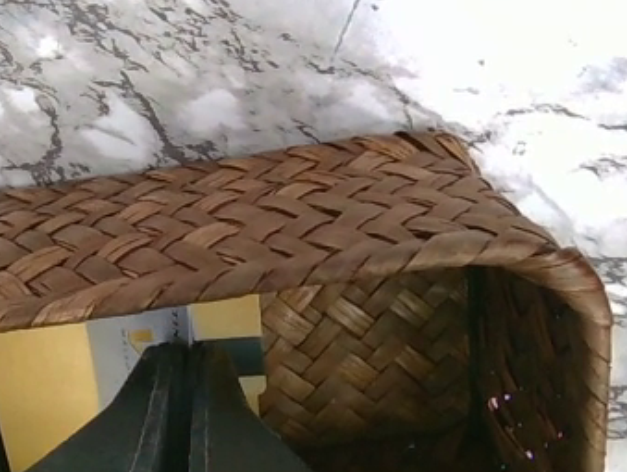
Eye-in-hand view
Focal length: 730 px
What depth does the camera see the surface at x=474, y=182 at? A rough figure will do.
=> Around 0.16 metres.
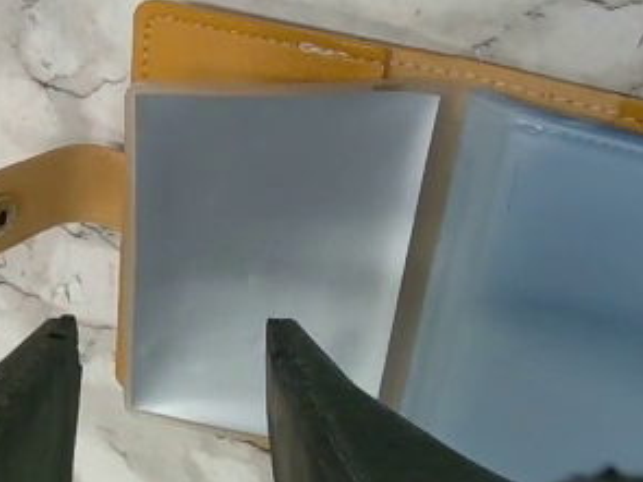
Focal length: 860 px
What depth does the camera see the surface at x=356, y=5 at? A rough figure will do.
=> Around 0.17 metres.
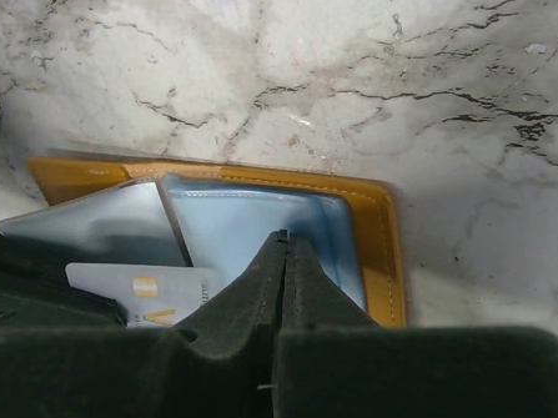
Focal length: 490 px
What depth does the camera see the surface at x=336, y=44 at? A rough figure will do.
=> Around 0.11 metres.
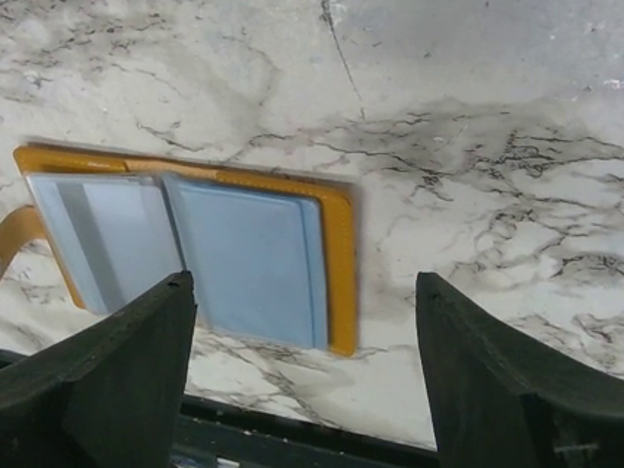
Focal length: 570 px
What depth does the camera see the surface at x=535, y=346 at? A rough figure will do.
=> Around 0.09 metres.
